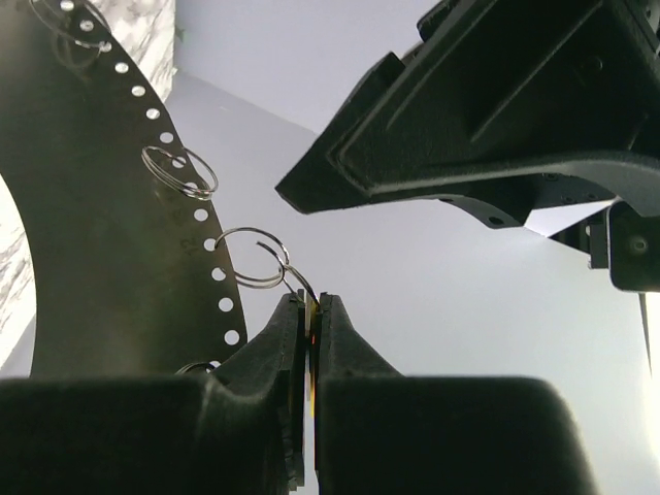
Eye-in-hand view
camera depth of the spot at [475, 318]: 0.80 m.
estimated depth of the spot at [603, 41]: 0.11 m.
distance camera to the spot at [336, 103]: 0.79 m.
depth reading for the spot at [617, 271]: 0.18 m.
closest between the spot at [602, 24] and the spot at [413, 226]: The spot at [602, 24].
